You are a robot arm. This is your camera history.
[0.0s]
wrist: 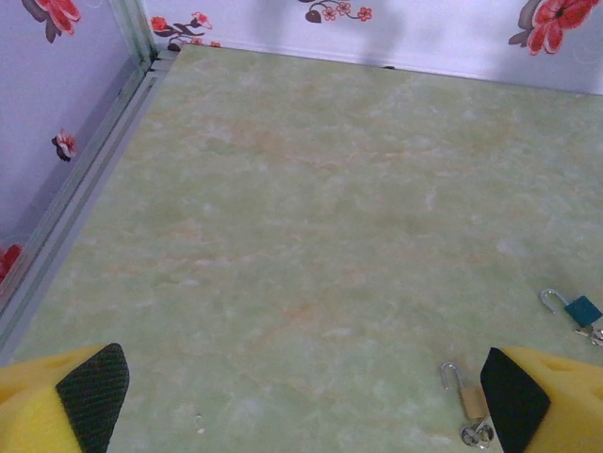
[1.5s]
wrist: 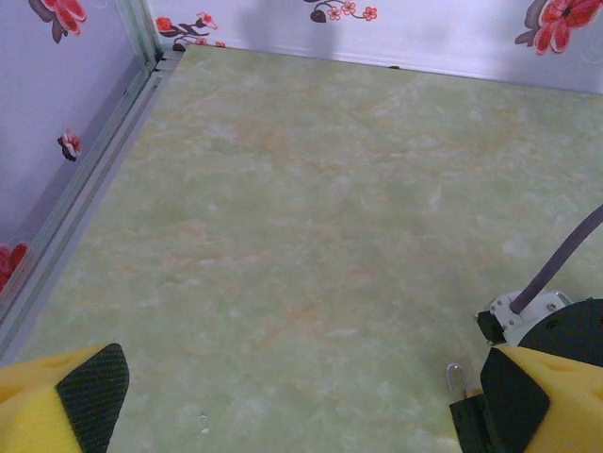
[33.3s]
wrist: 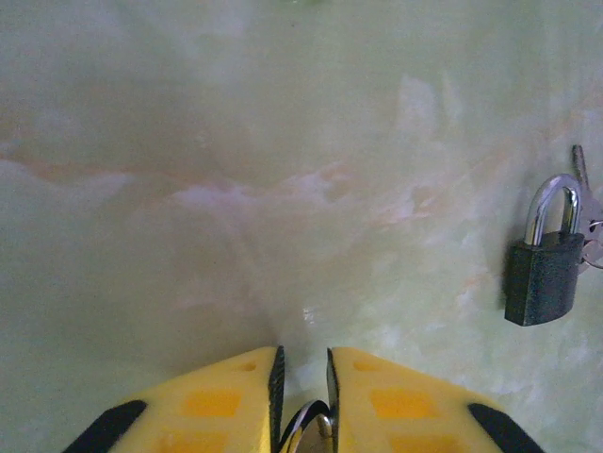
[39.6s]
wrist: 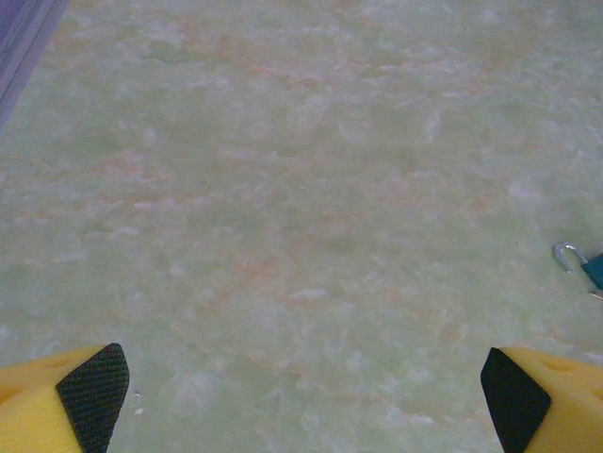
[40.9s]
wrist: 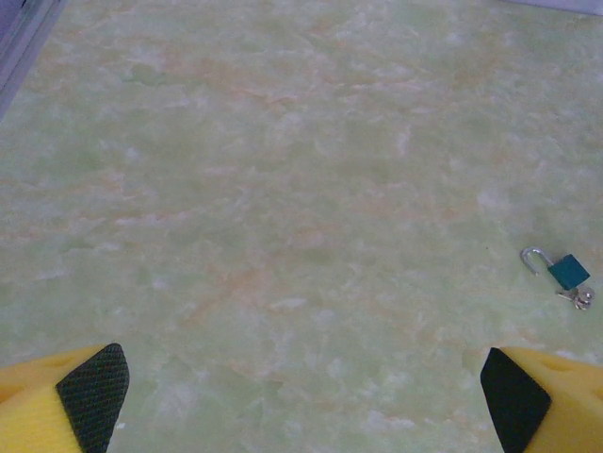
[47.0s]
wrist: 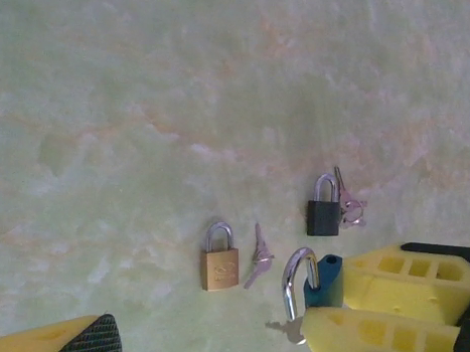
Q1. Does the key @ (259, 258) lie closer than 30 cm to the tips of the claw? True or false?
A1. True.

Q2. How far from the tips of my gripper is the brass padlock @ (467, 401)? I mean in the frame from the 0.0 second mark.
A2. Approx. 30.0 cm.

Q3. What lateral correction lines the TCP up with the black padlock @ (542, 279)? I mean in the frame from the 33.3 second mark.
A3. 7.9 cm right.

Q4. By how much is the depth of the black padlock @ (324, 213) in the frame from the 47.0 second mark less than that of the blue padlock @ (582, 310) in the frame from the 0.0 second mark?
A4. 5.6 cm.

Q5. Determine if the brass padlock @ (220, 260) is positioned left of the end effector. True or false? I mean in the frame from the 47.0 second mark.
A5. True.

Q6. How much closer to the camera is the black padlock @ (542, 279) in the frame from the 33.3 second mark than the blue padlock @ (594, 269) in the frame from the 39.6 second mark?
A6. 18.7 cm.

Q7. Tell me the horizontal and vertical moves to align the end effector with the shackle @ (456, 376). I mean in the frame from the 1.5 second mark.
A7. 14.0 cm right / 21.6 cm down.

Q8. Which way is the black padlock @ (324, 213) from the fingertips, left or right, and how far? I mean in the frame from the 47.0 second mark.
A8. 2.7 cm right.

